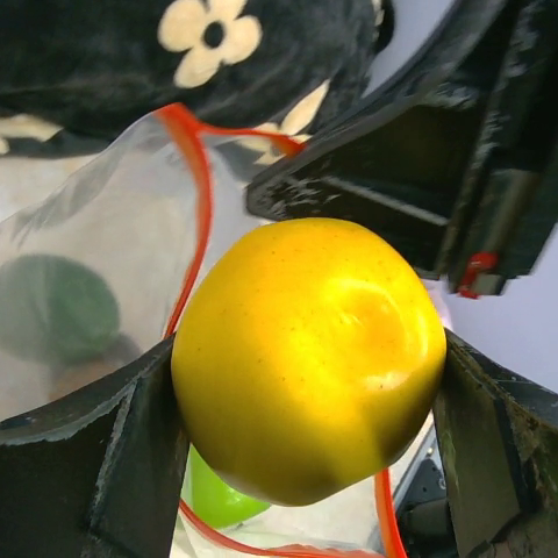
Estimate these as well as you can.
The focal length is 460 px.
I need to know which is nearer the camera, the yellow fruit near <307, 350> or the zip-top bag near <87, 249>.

That's the yellow fruit.

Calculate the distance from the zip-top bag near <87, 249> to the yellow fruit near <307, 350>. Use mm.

Roughly 378 mm.

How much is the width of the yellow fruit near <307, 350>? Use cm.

Just about 6.5 cm.

